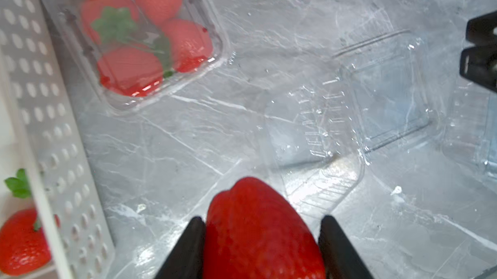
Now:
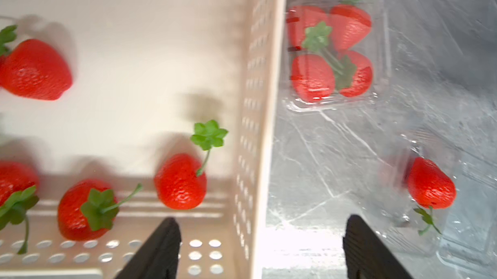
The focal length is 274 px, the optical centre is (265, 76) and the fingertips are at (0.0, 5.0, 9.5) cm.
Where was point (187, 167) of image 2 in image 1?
[19, 226]
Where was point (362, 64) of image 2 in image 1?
[184, 33]
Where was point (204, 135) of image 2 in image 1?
[22, 187]
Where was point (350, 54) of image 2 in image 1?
[169, 25]
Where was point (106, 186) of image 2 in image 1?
out of view
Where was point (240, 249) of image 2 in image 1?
out of view
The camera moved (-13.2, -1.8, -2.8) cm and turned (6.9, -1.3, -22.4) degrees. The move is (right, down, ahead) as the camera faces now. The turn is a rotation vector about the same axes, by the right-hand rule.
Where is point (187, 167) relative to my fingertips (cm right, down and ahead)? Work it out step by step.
Match in image 1: (19, 226)
Lens distortion: small
With the camera's turn undone = (19, 226) rotated by (-6.9, 1.3, 22.4) degrees = (-28, 156)
Shift in x = -28 − 187 = -215 px
Pixels from centre = -28 − 265 = -293 px
Depth = (focal length × move right − pixels from centre × move ahead) / shift = (274 × (-13.2) − (-293) × (-2.8)) / (-215) = (-3616.8 − 820.4) / (-215) = -4437.2 / (-215) = 20.6 cm
Right of the camera ≈ -5.9 cm
Down from the camera ≈ 6.4 cm
Offset = (right, down, depth) − fingertips = (-5.9, 6.4, 20.6) − (0.0, 5.0, 9.5) = (-5.9, 1.4, 11.1) cm
Between the fingers? no
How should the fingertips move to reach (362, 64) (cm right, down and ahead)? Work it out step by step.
Match in image 1: (184, 33)
Lens distortion: small
With the camera's turn undone = (184, 33) rotated by (-6.9, 1.3, 22.4) degrees = (208, 40)
Shift in x = 208 − 362 = -154 px
Pixels from centre = 208 − 265 = -57 px
Depth = (focal length × move right − pixels from centre × move ahead) / shift = (274 × (-13.2) − (-57) × (-2.8)) / (-154) = (-3616.8 − 159.6) / (-154) = -3776.4 / (-154) = 24.5 cm
Right of the camera = (x − centre x) × depth / focal length = (362 − 265) × 24.5 / 274 = 8.7 cm
Down from the camera = (y − centre y) × depth / focal length = (64 − 76) × 24.5 / 274 = -1.1 cm
Offset = (right, down, depth) − fingertips = (8.7, -1.1, 24.5) − (0.0, 5.0, 9.5) = (8.7, -6.1, 15.0) cm
Between the fingers? no
